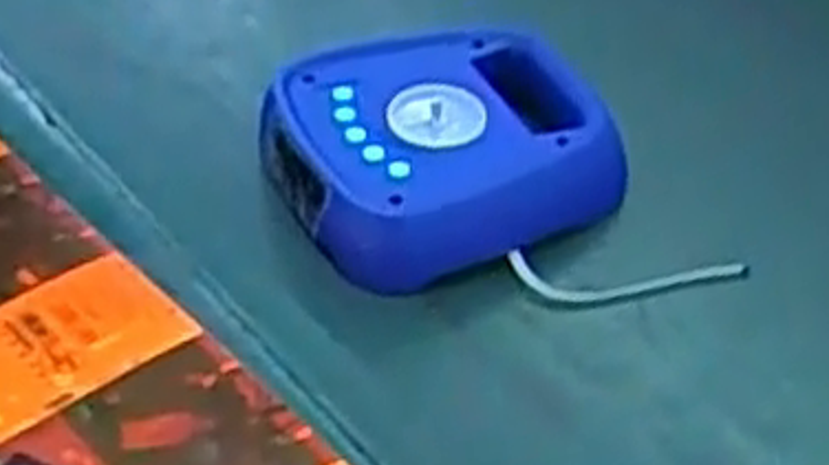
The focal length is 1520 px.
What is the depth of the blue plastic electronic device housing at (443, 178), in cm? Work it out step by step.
Opposite edges: (261, 157), (627, 159)
Physical size: about 19.5 cm
Apparent size = sqrt((627 - 261)^2 + (159 - 157)^2) = 366 px
Distance = focal length * physical size / apparent size = 1520 * 19.5 / 366 = 81.0 cm
